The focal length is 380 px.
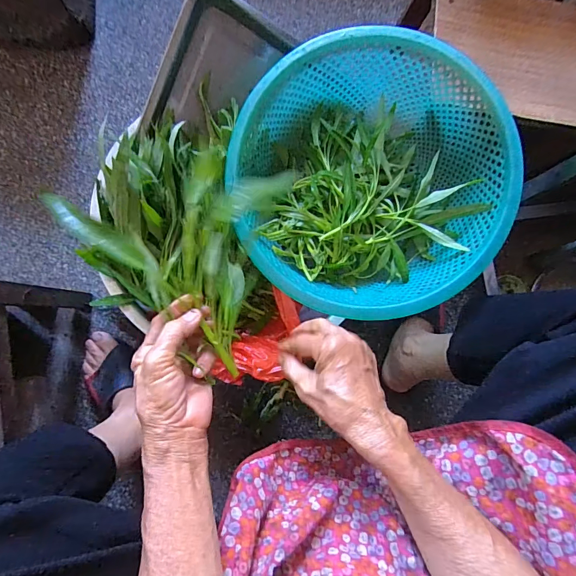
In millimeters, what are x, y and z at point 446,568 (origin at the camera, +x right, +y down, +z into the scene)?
(125, 220, 296)

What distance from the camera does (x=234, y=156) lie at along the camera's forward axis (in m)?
0.466

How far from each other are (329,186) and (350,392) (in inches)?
11.95

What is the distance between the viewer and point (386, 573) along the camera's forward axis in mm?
321

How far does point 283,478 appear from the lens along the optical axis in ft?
1.338

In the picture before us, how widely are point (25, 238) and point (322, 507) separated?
63.3cm

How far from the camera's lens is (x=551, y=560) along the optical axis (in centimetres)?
28.7

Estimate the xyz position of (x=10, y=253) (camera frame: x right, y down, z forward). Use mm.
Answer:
(-471, -58, 638)

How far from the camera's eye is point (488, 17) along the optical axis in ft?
1.762

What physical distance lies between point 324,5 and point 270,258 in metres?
0.589

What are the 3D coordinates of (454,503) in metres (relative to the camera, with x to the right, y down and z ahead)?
(0.131, 0.170, 0.296)

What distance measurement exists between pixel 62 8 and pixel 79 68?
0.092 metres

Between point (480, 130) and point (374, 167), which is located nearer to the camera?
point (480, 130)

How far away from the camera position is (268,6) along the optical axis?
2.377 ft

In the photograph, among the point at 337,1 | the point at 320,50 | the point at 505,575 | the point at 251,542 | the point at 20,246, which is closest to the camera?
the point at 505,575

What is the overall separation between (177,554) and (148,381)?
0.131 meters

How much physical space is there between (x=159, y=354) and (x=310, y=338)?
5.34 inches

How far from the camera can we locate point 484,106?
1.471 ft

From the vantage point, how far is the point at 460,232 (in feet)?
1.655

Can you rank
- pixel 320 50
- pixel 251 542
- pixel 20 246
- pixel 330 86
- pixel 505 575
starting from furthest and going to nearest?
pixel 20 246, pixel 330 86, pixel 320 50, pixel 251 542, pixel 505 575

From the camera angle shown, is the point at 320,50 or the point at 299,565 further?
the point at 320,50

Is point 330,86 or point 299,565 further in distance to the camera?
point 330,86

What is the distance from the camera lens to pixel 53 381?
0.623m
